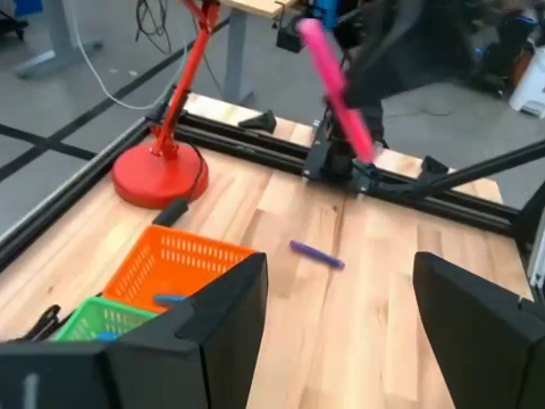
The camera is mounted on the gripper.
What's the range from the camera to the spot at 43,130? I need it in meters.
2.07

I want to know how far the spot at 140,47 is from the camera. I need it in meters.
2.99

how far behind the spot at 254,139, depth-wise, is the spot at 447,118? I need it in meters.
2.15

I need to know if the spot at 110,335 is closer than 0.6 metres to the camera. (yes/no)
Yes

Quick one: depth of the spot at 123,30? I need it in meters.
3.15

